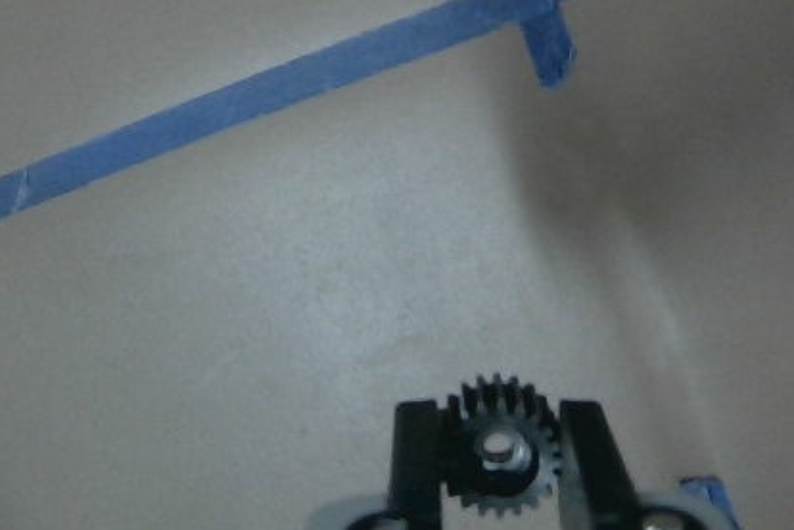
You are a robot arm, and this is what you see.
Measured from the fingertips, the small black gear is 1.3 cm away.
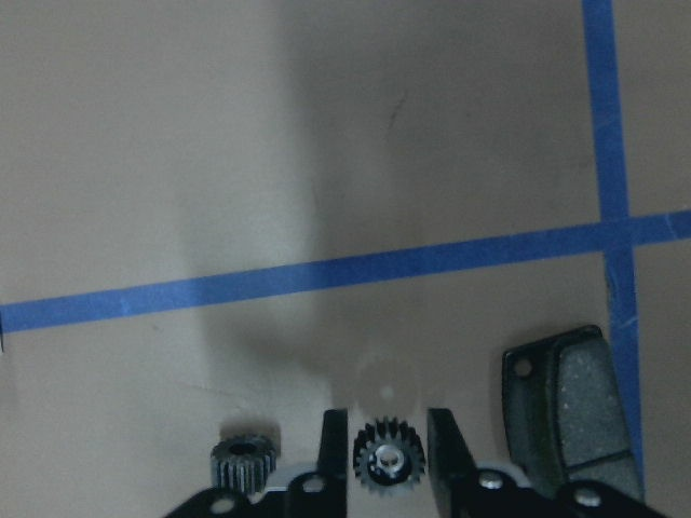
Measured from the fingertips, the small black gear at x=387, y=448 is 1.0 cm away.
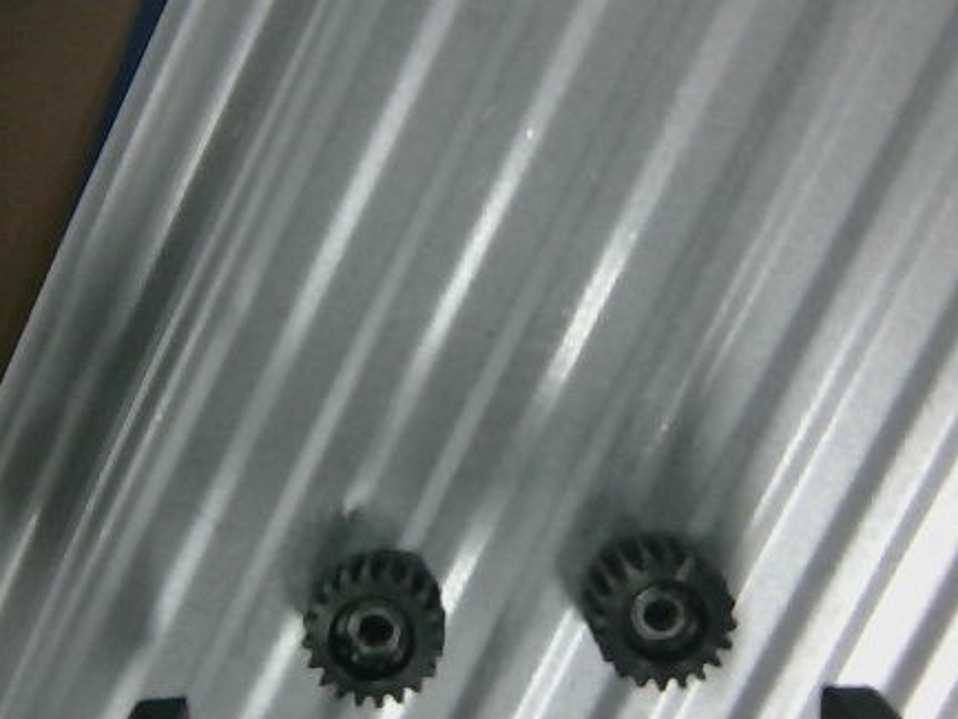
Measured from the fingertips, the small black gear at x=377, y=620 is 2.5 cm away.
